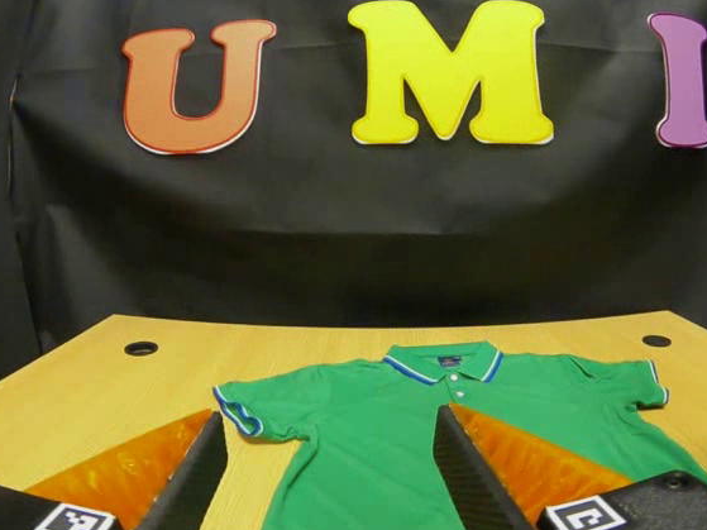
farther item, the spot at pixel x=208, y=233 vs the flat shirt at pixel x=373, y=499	the spot at pixel x=208, y=233
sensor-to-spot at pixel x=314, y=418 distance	39.6 centimetres
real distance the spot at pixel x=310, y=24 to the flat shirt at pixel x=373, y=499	78.0 centimetres
